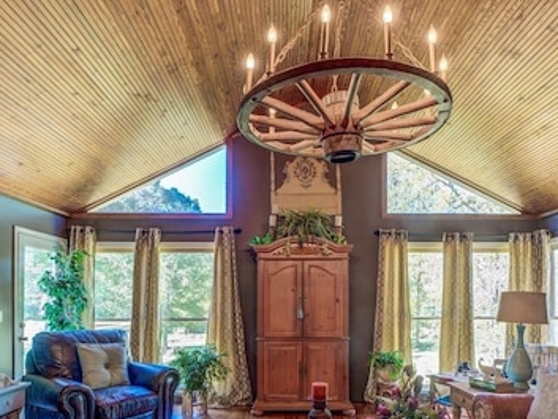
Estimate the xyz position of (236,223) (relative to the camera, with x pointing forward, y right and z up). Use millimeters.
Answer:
(6207, -524, -188)

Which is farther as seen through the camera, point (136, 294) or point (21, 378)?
point (136, 294)

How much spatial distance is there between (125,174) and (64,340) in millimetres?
2055

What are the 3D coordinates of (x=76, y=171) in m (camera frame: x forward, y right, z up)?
(5.26, -2.09, 0.38)

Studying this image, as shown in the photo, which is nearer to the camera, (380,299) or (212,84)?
(212,84)

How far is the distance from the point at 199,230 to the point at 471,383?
3.61 metres

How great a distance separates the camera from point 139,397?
454cm

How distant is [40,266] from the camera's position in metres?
5.60

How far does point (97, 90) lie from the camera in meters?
4.08

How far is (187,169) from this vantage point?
20.9ft

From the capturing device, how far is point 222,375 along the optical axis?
5.54 meters

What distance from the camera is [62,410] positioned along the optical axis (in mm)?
4071

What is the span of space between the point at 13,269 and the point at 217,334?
7.46ft

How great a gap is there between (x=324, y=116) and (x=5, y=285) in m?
4.06

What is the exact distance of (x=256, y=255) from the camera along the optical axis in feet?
19.2

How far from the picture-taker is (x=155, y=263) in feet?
19.8

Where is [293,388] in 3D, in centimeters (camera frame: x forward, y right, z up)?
(539, 16, -198)

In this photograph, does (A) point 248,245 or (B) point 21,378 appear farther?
(A) point 248,245

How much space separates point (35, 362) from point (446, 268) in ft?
15.1

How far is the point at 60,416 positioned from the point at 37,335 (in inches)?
35.3

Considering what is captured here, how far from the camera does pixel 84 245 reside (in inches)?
240
